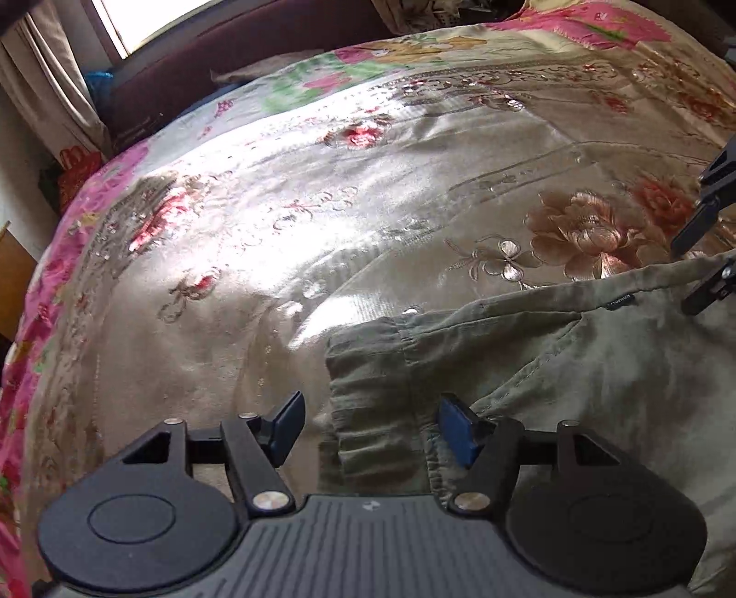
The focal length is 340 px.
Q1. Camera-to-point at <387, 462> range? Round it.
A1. 0.14 meters or so.

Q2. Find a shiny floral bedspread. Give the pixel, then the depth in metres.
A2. <368, 193>, 0.30 meters

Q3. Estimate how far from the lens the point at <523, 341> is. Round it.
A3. It's roughly 0.17 meters from the lens.

